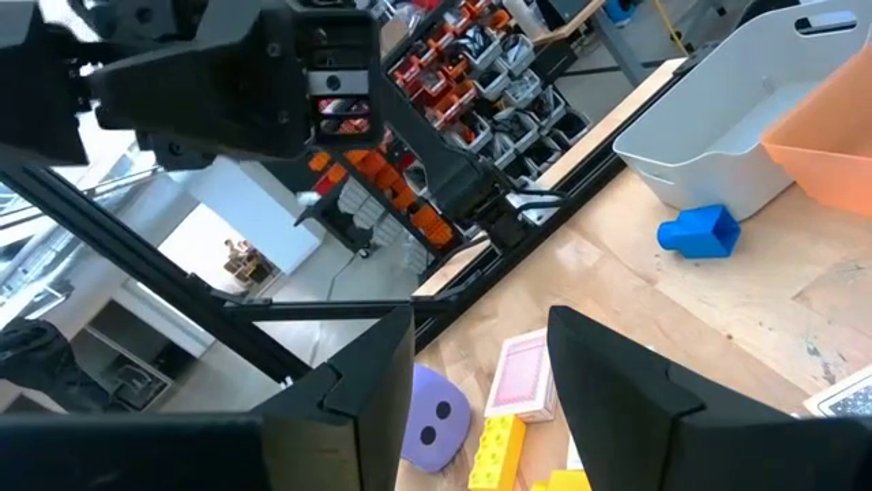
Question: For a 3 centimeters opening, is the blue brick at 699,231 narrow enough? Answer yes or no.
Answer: no

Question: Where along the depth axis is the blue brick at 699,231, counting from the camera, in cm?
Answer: 36.2 centimeters

